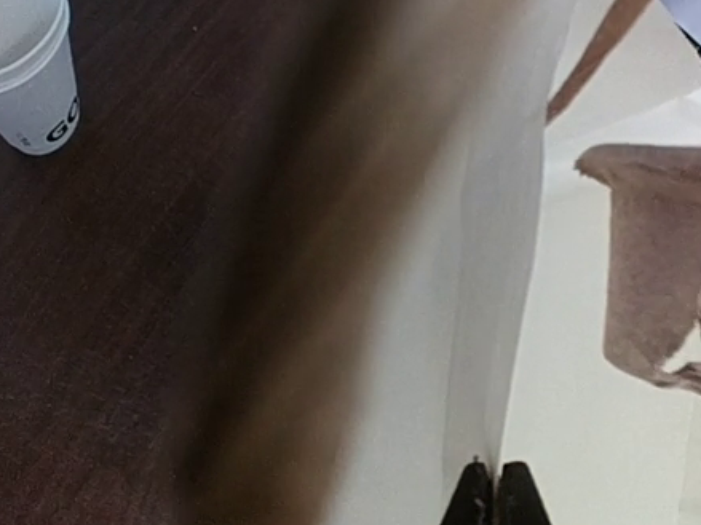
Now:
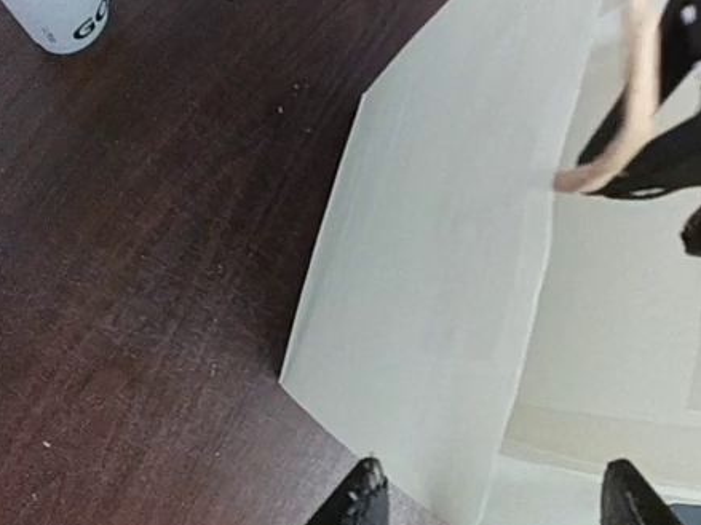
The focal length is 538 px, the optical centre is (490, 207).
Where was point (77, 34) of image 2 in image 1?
[50, 137]
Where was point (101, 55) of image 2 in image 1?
[75, 154]
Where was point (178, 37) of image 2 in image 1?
[149, 136]
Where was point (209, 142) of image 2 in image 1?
[187, 241]
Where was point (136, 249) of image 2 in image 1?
[123, 350]
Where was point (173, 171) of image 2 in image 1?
[154, 271]
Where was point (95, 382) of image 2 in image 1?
[92, 480]
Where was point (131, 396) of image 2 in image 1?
[130, 492]
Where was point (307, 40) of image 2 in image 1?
[276, 133]
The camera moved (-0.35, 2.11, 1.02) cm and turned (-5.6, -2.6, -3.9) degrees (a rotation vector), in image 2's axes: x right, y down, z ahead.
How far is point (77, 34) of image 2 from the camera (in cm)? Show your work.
Same point in image 1: (50, 137)
Lens distortion: too large to triangulate
Depth: about 27.6 cm
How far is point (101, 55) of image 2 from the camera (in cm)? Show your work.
Same point in image 1: (75, 154)
Lens distortion: too large to triangulate
Depth: about 30.2 cm
